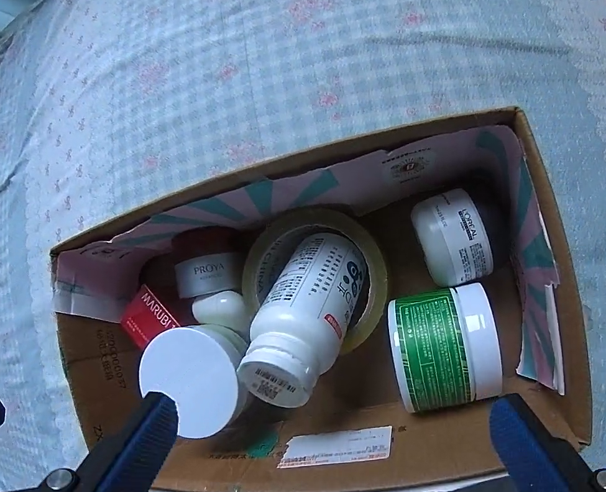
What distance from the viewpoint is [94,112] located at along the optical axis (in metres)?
0.361

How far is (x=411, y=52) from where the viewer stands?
25.4cm

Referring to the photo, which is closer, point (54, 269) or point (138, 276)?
point (54, 269)

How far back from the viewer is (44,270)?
0.373 metres

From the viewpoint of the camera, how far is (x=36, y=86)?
418 mm

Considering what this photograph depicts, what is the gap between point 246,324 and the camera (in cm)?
24.6

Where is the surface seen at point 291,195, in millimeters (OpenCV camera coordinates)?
(-6, -28, 215)

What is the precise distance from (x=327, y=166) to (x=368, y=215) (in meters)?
0.080

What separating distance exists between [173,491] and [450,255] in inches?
8.44

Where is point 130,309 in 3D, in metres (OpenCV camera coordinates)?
(-0.134, 0.046, 0.269)

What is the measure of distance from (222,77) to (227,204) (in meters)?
0.154

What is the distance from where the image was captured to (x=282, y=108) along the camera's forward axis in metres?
0.285

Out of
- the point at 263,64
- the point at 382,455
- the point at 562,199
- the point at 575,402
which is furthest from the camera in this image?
the point at 263,64

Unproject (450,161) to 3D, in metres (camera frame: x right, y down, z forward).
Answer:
(0.080, -0.048, 0.196)

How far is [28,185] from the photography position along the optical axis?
39.9 centimetres

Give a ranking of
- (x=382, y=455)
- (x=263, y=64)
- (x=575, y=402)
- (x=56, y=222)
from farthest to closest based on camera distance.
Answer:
(x=56, y=222) > (x=263, y=64) > (x=382, y=455) > (x=575, y=402)

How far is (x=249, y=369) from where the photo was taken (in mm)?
176

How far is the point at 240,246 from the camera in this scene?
263mm

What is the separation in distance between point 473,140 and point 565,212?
10.7cm

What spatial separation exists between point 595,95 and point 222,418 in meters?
0.340

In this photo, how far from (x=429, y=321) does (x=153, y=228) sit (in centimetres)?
17.3

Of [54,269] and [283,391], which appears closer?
[283,391]

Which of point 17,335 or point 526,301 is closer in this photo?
point 526,301
